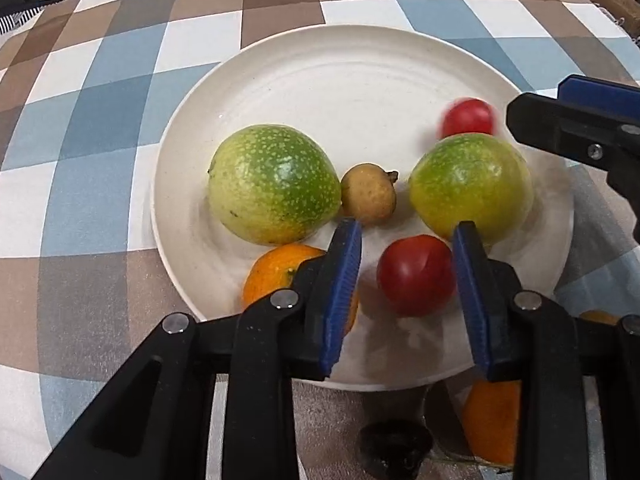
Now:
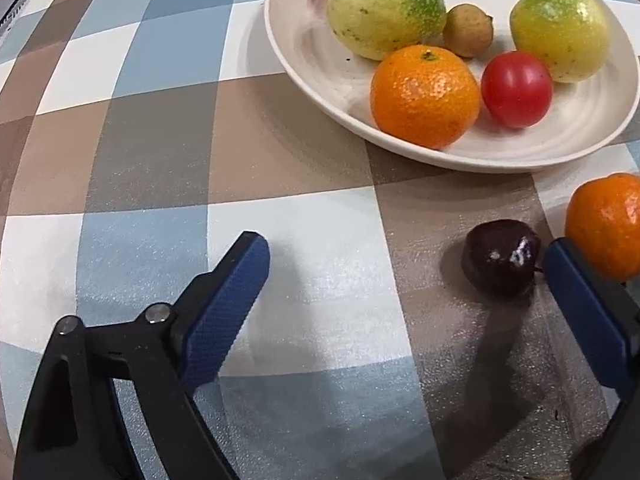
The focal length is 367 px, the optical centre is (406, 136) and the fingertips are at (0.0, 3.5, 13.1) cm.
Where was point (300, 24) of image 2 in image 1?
[196, 191]
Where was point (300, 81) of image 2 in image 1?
[173, 280]
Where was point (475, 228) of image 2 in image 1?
[372, 424]
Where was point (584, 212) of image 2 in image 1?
[479, 416]
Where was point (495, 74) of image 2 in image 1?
[389, 265]
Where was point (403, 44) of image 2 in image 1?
[281, 244]
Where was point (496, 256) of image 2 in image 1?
[387, 465]
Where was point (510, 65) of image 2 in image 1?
[404, 257]
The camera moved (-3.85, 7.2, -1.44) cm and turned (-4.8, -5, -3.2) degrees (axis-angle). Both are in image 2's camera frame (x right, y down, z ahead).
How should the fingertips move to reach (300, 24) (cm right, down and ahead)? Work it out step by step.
Same point in image 1: (196, 191)
Lens distortion: too large to triangulate
Estimated depth ≈ 20.1 cm
Right of the camera ≈ -6.1 cm
Down from the camera ≈ -6.5 cm
From the fingertips = (right, down, depth) − fingertips = (-6.1, -6.5, 20.1) − (0.0, 3.5, 13.1) = (-6.1, -10.0, 7.0) cm
If I closed now, would that point be between the fingertips? no
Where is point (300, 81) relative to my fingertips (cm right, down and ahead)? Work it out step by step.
Same point in image 1: (173, 280)
Lens distortion: too large to triangulate
Estimated depth ≈ 14.6 cm
Right of the camera ≈ -4.4 cm
Down from the camera ≈ -2.2 cm
From the fingertips = (right, down, depth) − fingertips = (-4.4, -2.2, 14.6) − (0.0, 3.5, 13.1) = (-4.4, -5.7, 1.5) cm
If I closed now, would that point be between the fingertips? no
